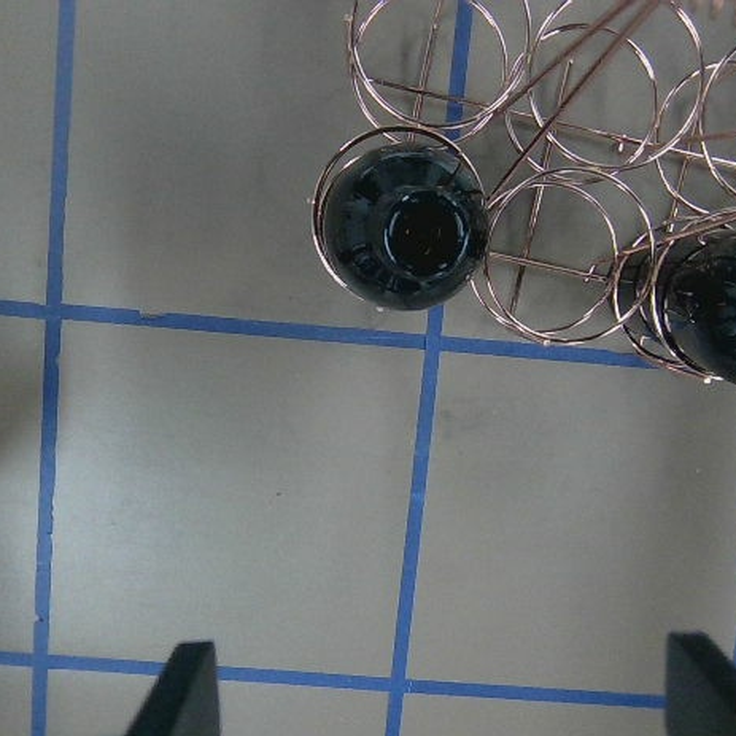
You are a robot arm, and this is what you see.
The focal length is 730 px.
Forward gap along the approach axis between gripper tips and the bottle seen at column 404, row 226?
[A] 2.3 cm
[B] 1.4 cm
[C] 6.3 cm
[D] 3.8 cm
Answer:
[C] 6.3 cm
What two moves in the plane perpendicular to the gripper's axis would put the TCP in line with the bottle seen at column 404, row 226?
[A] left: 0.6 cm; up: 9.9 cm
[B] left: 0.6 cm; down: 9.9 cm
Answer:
[A] left: 0.6 cm; up: 9.9 cm
